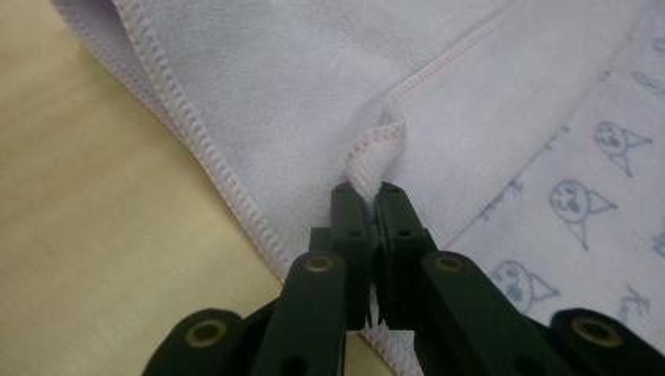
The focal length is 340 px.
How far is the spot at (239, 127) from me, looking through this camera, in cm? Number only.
10.8
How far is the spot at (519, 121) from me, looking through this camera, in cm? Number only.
16.7
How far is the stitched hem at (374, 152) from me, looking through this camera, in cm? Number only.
11.5
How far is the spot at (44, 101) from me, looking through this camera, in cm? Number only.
10.9
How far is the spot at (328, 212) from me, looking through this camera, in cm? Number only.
10.8
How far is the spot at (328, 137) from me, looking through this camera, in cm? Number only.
12.6
